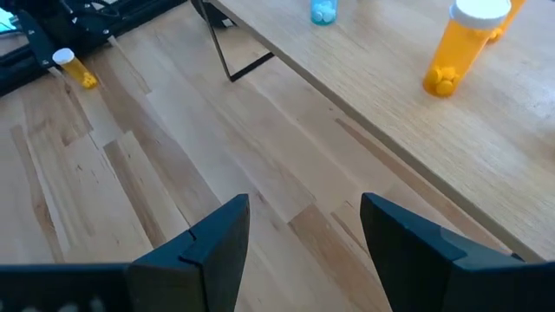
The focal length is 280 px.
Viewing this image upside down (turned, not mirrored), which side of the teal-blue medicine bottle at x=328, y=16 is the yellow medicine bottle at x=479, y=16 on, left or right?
Left.
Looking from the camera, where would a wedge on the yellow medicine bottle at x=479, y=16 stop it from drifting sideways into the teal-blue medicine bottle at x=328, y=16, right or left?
Left.
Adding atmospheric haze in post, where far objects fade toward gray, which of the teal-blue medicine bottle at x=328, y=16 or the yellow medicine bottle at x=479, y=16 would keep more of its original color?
The yellow medicine bottle.
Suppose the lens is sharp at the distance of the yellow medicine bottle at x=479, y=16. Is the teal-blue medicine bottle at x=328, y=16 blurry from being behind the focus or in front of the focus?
Behind the focus.
